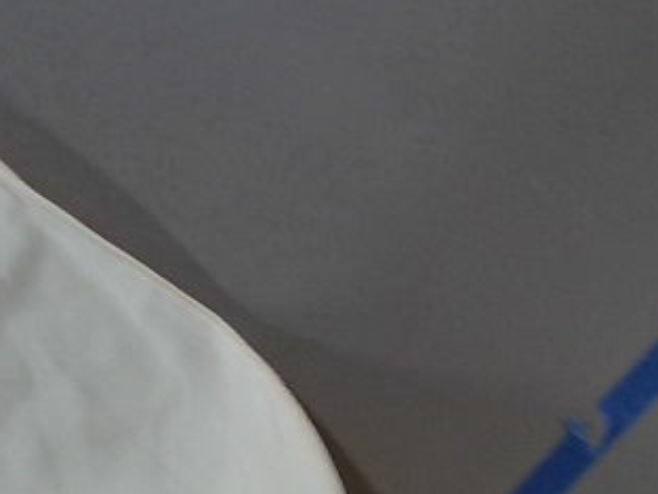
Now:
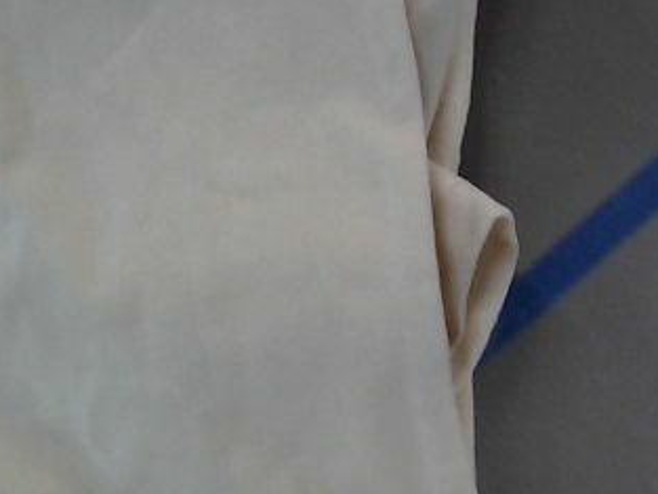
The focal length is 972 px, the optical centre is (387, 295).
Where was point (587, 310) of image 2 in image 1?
out of view
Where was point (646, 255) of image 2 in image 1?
out of view
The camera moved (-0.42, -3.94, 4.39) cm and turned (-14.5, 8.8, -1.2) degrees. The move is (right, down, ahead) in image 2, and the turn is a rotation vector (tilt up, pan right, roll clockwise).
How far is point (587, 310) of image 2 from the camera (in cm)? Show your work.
Same point in image 1: out of view, so can't triangulate
Depth by eye: about 21.7 cm
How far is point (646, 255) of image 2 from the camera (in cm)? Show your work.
Same point in image 1: out of view, so can't triangulate
Depth by eye: about 21.3 cm
